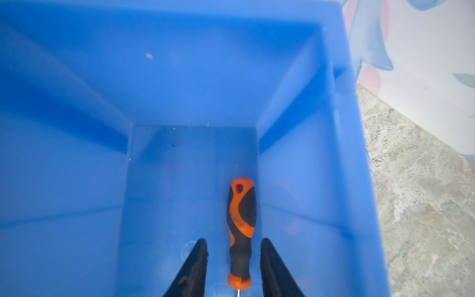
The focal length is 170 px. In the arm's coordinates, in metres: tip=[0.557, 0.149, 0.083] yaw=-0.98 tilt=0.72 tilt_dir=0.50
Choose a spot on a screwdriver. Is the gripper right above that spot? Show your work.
Screwdriver: at (241, 226)
Where the gripper would land: (229, 232)
Offset right in the image: about 0.010 m
Offset up in the image: about 0.006 m
Image right, in the arm's axes = (cos(yaw), sin(yaw)) = (cos(-0.98), sin(-0.98)) = (0.557, -0.830)
Image up, in the arm's axes = (-sin(yaw), cos(yaw)) = (0.830, 0.557)
Move = offset right * image right + offset up * image up = 0.010 * (0.557, -0.830) + 0.006 * (0.830, 0.557) = (0.011, -0.005) m
Goal = tip + move = (0.557, 0.149) + (0.011, -0.005) = (0.568, 0.144) m
Length of the move = sqrt(0.011^2 + (-0.005)^2) = 0.012 m
Lined up (within 0.02 m)? 0.012 < 0.02, so yes
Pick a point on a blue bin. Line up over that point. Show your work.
Blue bin: at (180, 89)
Where the gripper would land: (229, 232)
Offset right in the image: about -0.035 m
Offset up in the image: about 0.091 m
Image right, in the arm's axes = (cos(yaw), sin(yaw)) = (cos(-0.98), sin(-0.98)) = (0.557, -0.830)
Image up, in the arm's axes = (-sin(yaw), cos(yaw)) = (0.830, 0.557)
Move = offset right * image right + offset up * image up = -0.035 * (0.557, -0.830) + 0.091 * (0.830, 0.557) = (0.056, 0.080) m
Goal = tip + move = (0.557, 0.149) + (0.056, 0.080) = (0.613, 0.229) m
Length of the move = sqrt(0.056^2 + 0.080^2) = 0.098 m
Lined up to begin with (within 0.02 m)? 0.098 >= 0.02, so no
